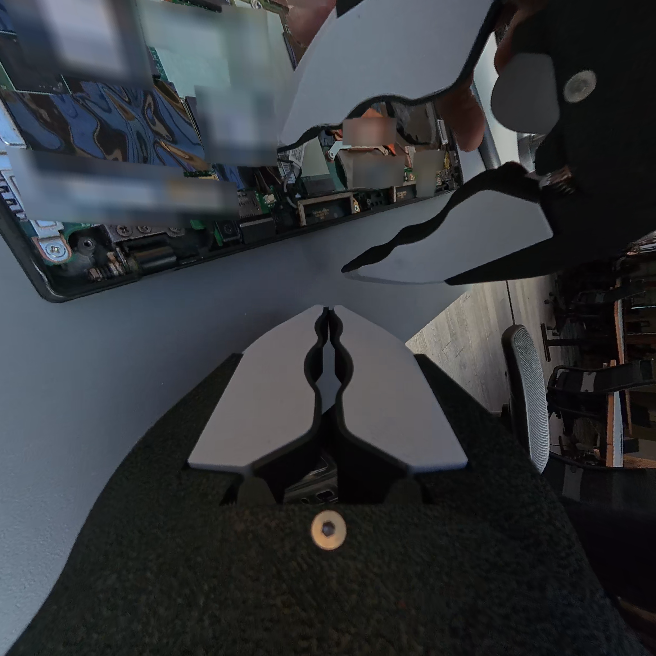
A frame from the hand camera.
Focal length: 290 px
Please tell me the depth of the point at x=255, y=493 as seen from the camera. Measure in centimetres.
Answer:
~5.7 centimetres.
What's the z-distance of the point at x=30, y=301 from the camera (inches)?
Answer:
~3.5 inches.
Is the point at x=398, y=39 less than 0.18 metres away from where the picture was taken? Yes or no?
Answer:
Yes.
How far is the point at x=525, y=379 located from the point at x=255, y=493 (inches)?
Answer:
~17.0 inches.
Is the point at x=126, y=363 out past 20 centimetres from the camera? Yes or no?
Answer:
No.
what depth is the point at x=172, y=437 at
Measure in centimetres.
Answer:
~6.9 centimetres.
